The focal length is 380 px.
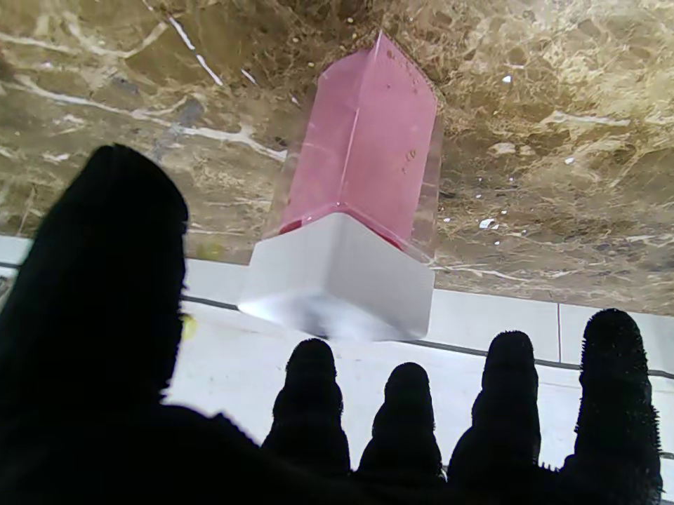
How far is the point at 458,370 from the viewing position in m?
0.56

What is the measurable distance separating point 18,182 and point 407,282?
0.42m

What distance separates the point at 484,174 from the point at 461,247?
0.12 m

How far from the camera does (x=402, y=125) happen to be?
17.5 cm

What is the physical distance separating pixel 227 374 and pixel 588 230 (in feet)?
1.61

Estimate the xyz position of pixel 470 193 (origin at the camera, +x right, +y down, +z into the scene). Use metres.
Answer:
(0.104, -0.046, 0.287)

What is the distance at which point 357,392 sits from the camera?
1.809 feet

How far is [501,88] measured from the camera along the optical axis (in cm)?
19.9

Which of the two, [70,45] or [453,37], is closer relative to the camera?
[453,37]

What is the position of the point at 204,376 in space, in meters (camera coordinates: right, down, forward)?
(-0.185, 0.176, 0.564)

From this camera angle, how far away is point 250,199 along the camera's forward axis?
1.156ft

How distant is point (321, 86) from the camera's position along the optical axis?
0.679 feet

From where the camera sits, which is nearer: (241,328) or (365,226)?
(365,226)

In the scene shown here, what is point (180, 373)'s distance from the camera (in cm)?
56.8

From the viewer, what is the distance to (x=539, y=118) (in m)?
0.21

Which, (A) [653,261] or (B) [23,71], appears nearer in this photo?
(B) [23,71]

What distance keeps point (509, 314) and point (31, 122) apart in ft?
2.03

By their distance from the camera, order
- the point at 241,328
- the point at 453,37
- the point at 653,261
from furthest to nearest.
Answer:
the point at 241,328
the point at 653,261
the point at 453,37

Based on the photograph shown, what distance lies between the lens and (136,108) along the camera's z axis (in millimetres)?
270

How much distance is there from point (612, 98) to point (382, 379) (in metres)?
0.47

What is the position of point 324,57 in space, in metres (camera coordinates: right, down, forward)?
(-0.006, -0.103, 0.205)

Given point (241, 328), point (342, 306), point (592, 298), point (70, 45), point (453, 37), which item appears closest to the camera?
point (342, 306)

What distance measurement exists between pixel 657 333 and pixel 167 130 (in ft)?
2.32
